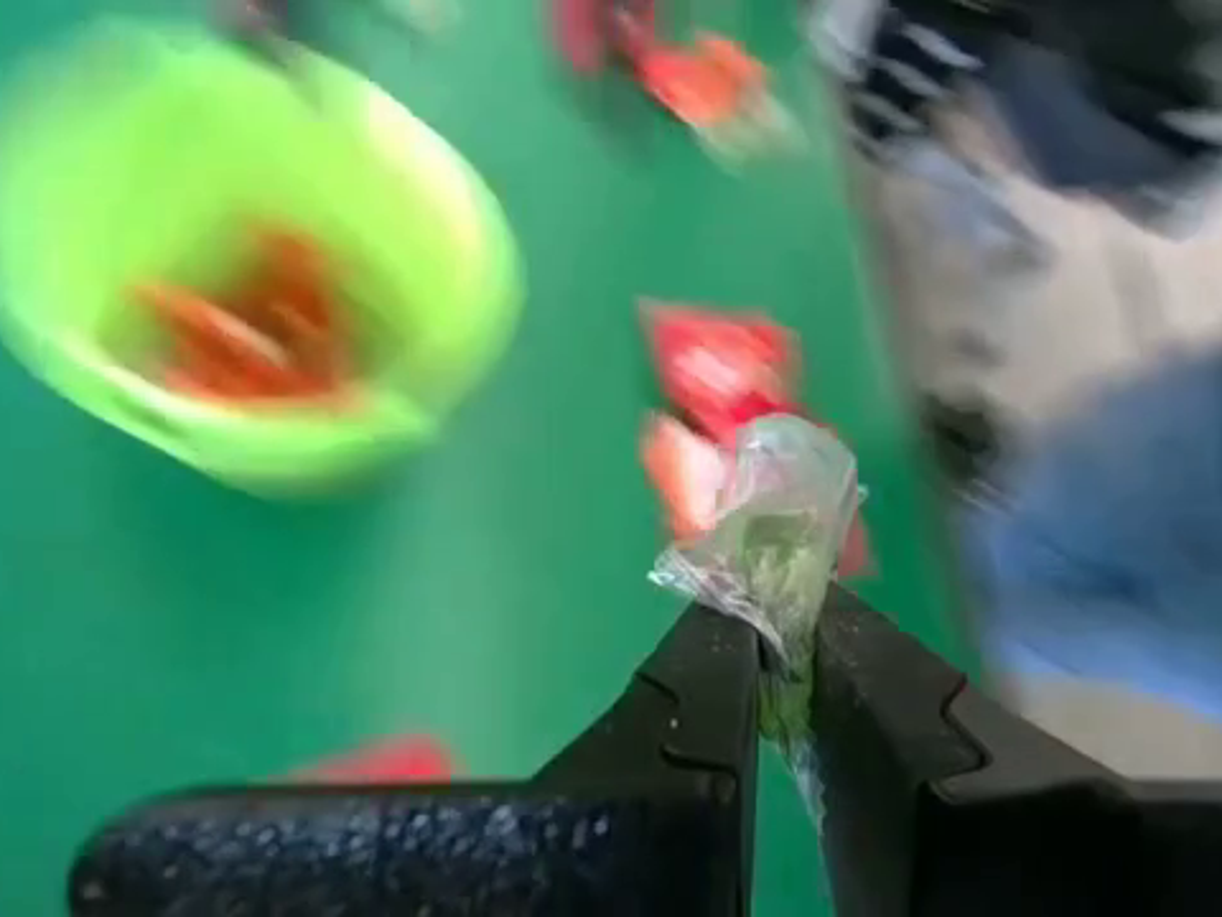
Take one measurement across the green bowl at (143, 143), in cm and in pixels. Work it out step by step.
Physical size ≈ 14.9 cm
Opposite edges: (131, 431), (326, 59)
Apparent size = √((326 − 131)² + (431 − 59)²) = 420 px
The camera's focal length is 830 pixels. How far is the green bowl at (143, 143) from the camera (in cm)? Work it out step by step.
Depth = focal length × physical size ÷ apparent size = 830 × 14.9 ÷ 420 = 29.4 cm
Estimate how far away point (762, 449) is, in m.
0.119
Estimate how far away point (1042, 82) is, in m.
1.376
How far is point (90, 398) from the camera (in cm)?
25.8
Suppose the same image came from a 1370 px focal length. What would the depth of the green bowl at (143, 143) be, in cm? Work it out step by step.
Depth = focal length × physical size ÷ apparent size = 1370 × 14.9 ÷ 420 = 48.6 cm
